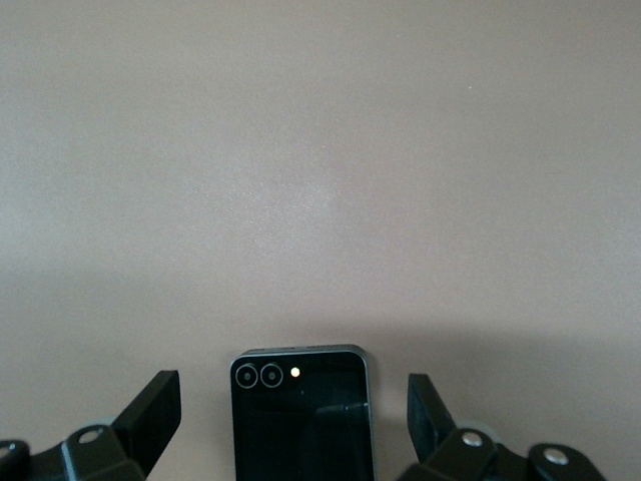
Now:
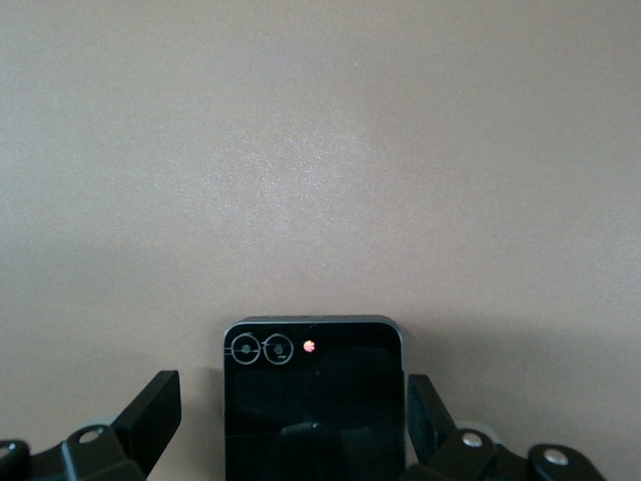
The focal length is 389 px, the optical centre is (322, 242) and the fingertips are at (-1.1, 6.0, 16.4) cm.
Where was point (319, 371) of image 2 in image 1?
[304, 391]
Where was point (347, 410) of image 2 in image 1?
[330, 419]
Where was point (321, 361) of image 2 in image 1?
[304, 383]
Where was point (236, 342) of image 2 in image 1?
[240, 371]
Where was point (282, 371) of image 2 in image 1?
[275, 392]
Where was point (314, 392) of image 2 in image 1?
[303, 405]
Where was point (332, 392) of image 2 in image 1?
[317, 405]
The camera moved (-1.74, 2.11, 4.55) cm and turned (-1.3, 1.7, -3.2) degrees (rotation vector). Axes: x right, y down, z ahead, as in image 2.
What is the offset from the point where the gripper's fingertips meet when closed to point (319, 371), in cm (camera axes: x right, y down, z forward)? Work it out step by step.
Same point in image 1: (304, 391)
Lens distortion: small
With the camera's turn undone = (304, 391) rotated by (1.3, -1.7, 3.2) degrees = (285, 380)
Parallax in x = 285 - 319 = -34 px
Pixels from centre = 285 - 322 = -37 px
Depth = (focal length * move right - pixels from centre * move ahead) / parallax = (389 * (-1.74) - (-37) * 4.55) / (-34) = (-676.86 - (-168.35)) / (-34) = -508.51 / (-34) = 15.0 cm
Right of the camera = (x - centre x) * depth / focal length = (319 - 322) * 15.0 / 389 = -0.1 cm
Down from the camera = (y - centre y) * depth / focal length = (371 - 242) * 15.0 / 389 = 5.0 cm
From the fingertips = (right, down, depth) - fingertips = (-0.1, 5.0, 15.0) - (-1.1, 6.0, 16.4) = (1.0, -1.0, -1.4) cm
Between the fingers? maybe
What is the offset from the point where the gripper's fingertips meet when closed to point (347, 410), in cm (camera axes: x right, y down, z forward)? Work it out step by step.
Same point in image 1: (330, 419)
Lens distortion: small
With the camera's turn undone = (330, 419) rotated by (1.3, -1.7, 3.2) degrees = (309, 408)
Parallax in x = 309 - 347 = -38 px
Pixels from centre = 309 - 322 = -13 px
Depth = (focal length * move right - pixels from centre * move ahead) / parallax = (389 * (-1.74) - (-13) * 4.55) / (-38) = (-676.86 - (-59.15)) / (-38) = -617.71 / (-38) = 16.3 cm
Right of the camera = (x - centre x) * depth / focal length = (347 - 322) * 16.3 / 389 = 1.0 cm
Down from the camera = (y - centre y) * depth / focal length = (410 - 242) * 16.3 / 389 = 7.0 cm
From the fingertips = (right, down, depth) - fingertips = (1.0, 7.0, 16.3) - (-1.1, 6.0, 16.4) = (2.1, 1.0, -0.1) cm
Between the fingers? maybe
